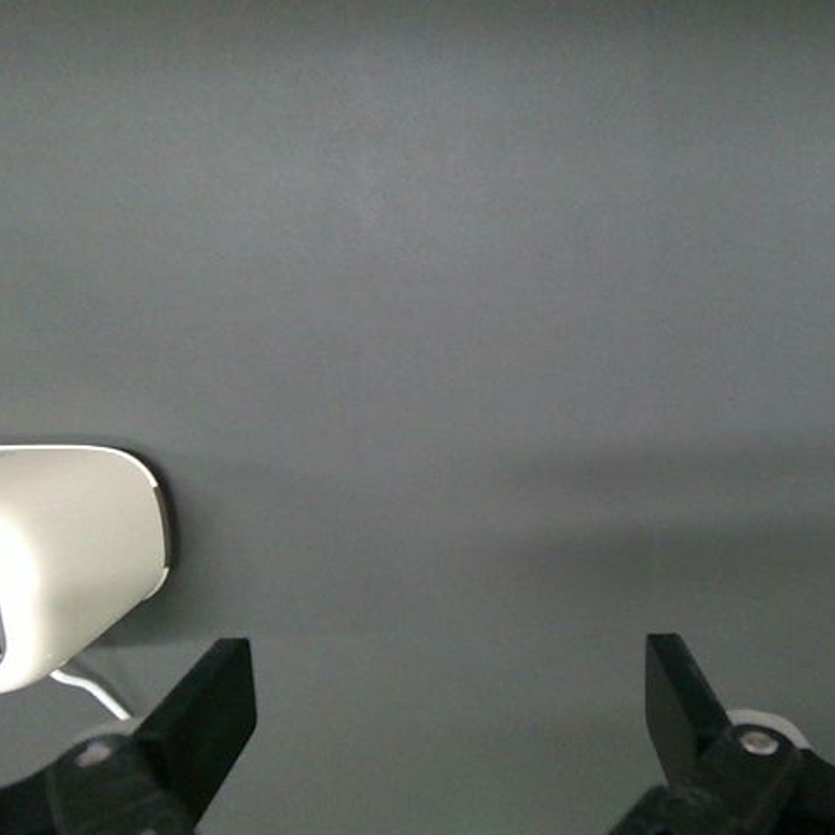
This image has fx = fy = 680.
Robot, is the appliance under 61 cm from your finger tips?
yes
